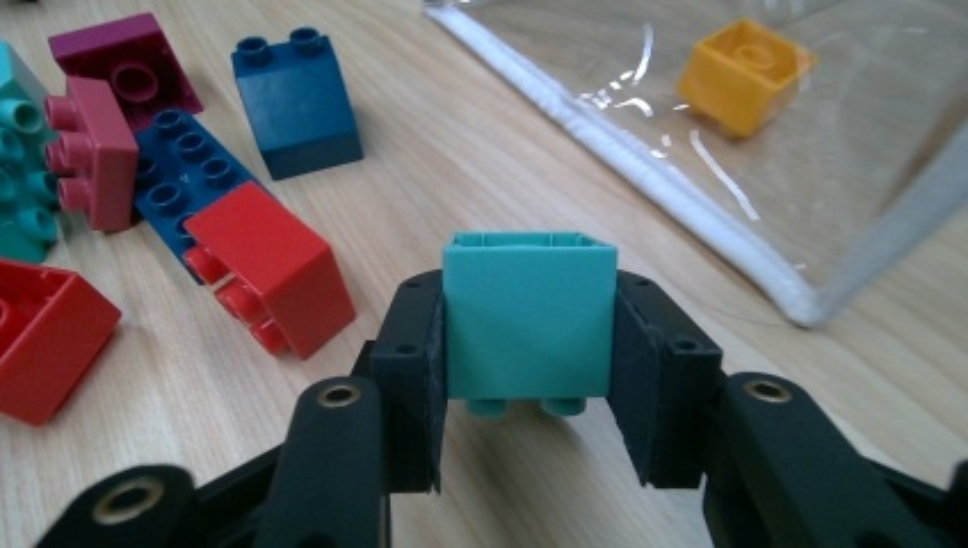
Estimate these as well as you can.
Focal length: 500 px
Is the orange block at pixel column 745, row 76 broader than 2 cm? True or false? True
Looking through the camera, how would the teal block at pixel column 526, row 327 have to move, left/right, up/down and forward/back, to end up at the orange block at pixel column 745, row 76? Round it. 8 cm right, 7 cm up, 7 cm forward
